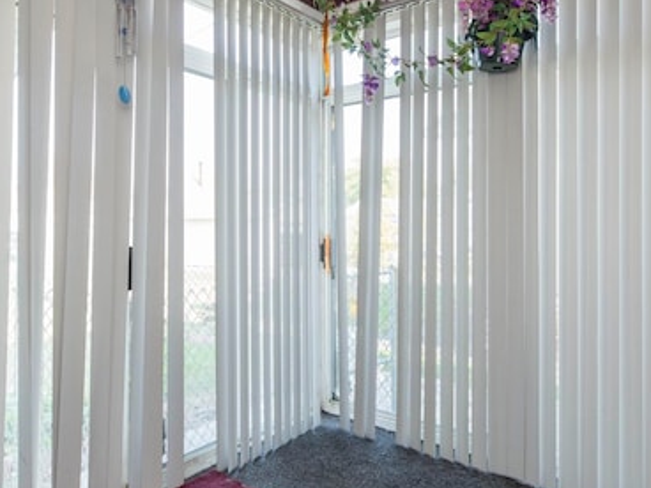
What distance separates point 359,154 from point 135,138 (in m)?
1.26

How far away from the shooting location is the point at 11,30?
1.62 m

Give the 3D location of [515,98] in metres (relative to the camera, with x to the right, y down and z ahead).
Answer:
(0.90, -0.69, 2.22)

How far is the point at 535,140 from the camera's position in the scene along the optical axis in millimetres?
2172

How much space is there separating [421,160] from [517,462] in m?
1.55

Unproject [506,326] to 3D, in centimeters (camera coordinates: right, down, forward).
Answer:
(87, 39, 228)

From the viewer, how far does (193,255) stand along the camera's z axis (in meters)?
2.33

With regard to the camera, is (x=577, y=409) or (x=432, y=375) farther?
(x=432, y=375)

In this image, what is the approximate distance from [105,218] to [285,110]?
119 centimetres

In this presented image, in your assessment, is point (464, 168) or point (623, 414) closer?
point (623, 414)

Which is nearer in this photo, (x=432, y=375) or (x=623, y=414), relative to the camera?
(x=623, y=414)

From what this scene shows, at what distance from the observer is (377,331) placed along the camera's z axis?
2730 mm

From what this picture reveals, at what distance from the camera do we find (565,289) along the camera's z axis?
6.97 feet

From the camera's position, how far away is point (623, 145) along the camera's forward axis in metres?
1.97

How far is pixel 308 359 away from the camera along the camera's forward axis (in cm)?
284

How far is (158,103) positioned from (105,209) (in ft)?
1.66

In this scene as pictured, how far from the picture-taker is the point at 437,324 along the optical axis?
2.48 meters

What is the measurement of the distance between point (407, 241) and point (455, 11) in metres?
1.20

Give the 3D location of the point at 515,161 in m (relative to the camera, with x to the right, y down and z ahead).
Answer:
(0.90, -0.39, 2.23)

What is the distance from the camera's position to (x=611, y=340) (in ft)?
6.64

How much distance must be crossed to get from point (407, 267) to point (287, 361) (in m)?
0.85
